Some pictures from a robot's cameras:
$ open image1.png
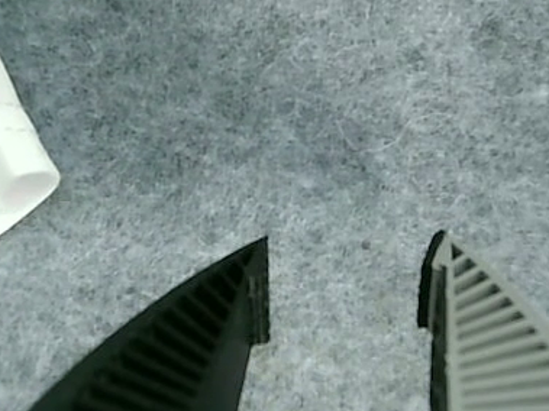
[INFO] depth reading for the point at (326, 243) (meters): 0.139
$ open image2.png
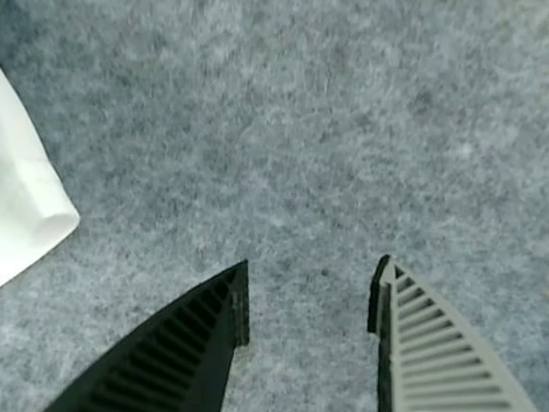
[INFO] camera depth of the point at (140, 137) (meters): 0.132
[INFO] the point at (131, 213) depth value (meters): 0.134
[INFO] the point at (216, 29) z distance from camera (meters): 0.128
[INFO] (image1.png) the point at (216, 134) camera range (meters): 0.133
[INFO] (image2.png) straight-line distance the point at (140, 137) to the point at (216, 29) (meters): 0.033
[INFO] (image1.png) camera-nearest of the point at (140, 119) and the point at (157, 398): point at (157, 398)
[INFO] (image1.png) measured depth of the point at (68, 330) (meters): 0.143
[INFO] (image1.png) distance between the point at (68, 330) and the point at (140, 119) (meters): 0.048
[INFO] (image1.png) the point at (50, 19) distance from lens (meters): 0.128
